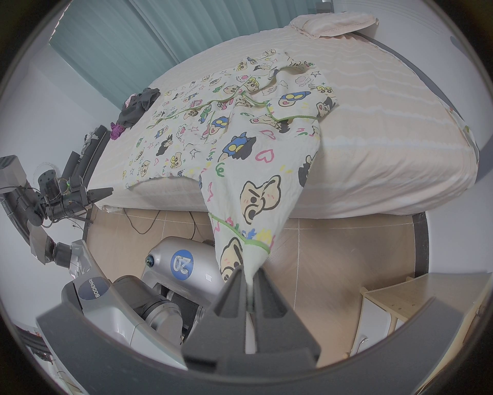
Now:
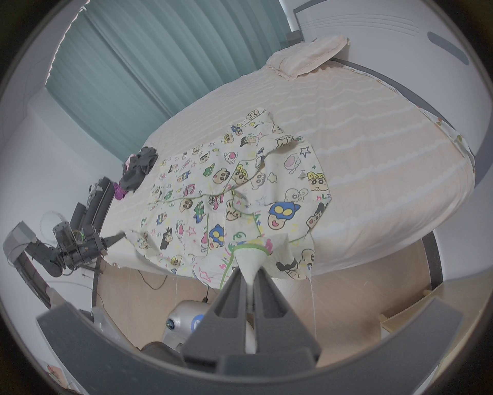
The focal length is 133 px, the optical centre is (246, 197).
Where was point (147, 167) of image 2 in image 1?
[147, 102]
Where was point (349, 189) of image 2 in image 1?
[357, 115]
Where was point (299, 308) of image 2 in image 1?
[283, 262]
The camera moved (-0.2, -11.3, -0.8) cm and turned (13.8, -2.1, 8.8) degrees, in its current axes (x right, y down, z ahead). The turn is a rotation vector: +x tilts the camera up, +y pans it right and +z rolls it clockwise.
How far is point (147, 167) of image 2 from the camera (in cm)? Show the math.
Match in image 1: (147, 102)
Lens distortion: too large to triangulate
Depth ≈ 63.4 cm
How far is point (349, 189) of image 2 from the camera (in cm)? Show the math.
Match in image 1: (357, 115)
Lens distortion: too large to triangulate
Depth ≈ 19.8 cm
